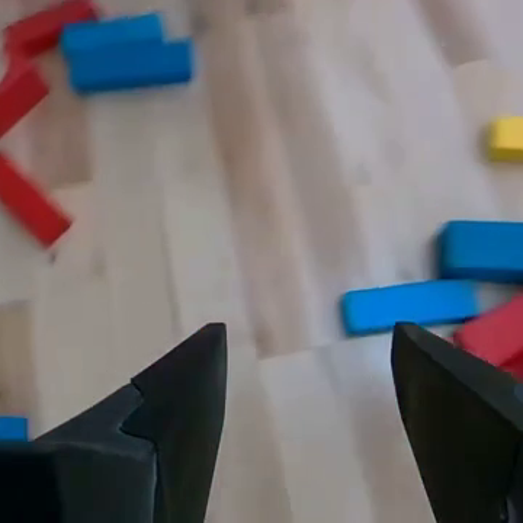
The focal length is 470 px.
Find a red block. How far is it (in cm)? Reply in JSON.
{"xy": [34, 209], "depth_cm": 31.0}
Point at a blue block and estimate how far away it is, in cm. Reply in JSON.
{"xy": [435, 302], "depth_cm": 27.2}
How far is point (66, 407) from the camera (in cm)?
28.4
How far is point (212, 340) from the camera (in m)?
0.093
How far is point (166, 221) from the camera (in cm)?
31.8
